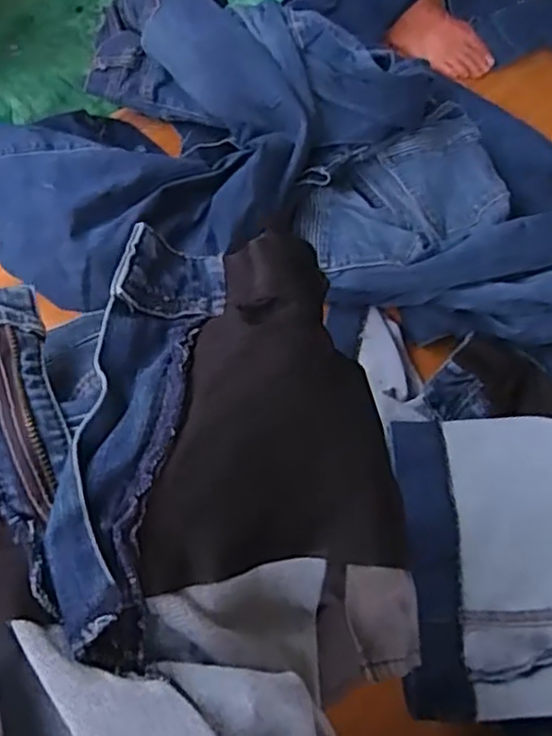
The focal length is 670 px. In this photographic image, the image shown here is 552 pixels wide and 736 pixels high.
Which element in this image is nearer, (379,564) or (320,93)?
(379,564)

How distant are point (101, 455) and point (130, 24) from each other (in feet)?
2.522

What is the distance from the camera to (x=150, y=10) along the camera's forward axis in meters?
0.739

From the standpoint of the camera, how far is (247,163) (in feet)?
2.318

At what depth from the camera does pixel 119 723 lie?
222 millimetres

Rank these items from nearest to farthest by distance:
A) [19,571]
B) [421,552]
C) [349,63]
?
[19,571], [421,552], [349,63]

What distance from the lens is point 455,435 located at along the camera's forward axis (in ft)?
2.081

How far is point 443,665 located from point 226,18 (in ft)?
2.241

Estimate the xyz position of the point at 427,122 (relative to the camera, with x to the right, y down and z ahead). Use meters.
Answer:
(0.189, -0.307, 0.826)

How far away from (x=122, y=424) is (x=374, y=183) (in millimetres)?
616

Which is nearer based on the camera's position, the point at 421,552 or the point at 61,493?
the point at 61,493

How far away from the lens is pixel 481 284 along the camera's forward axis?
75.0 cm

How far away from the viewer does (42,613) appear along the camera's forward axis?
239 mm

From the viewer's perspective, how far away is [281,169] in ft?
2.443

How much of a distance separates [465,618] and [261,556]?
398mm

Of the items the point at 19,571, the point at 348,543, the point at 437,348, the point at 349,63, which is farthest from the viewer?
the point at 437,348

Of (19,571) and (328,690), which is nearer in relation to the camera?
(19,571)

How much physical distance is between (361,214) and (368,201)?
0.031m

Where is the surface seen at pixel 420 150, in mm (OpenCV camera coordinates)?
(176, -268, 817)

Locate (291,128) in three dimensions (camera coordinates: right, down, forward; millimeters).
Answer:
(18, -271, 738)

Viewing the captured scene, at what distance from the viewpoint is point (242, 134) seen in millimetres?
734

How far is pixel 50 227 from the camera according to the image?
663mm

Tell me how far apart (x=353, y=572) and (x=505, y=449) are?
0.354 metres
